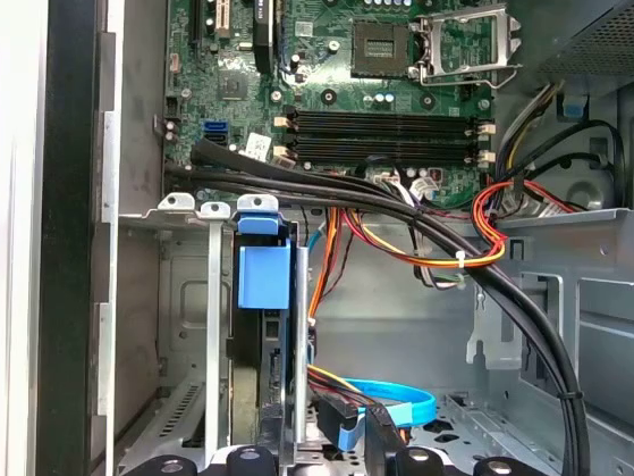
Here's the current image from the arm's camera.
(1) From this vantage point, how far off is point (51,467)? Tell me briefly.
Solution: The camera's distance to point (51,467) comes out to 16.3 centimeters.
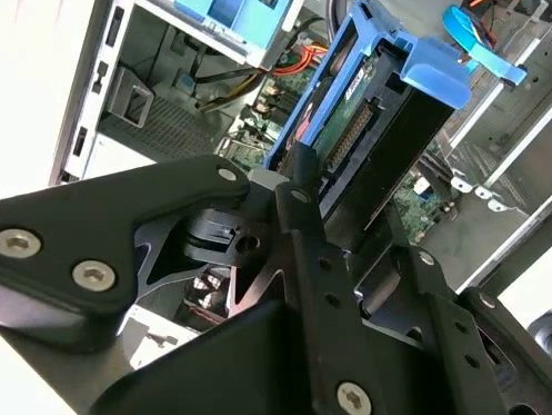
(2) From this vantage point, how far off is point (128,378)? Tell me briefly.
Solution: The camera's distance to point (128,378) comes out to 6.2 centimeters.
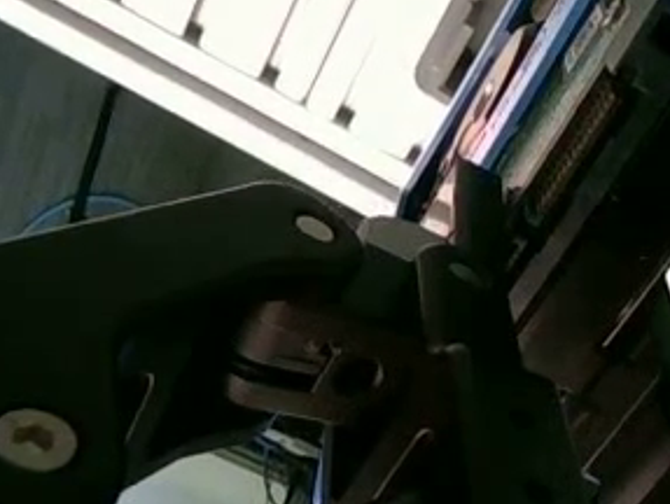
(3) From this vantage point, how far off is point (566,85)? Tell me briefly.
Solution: The camera's distance to point (566,85) comes out to 14.7 centimeters.
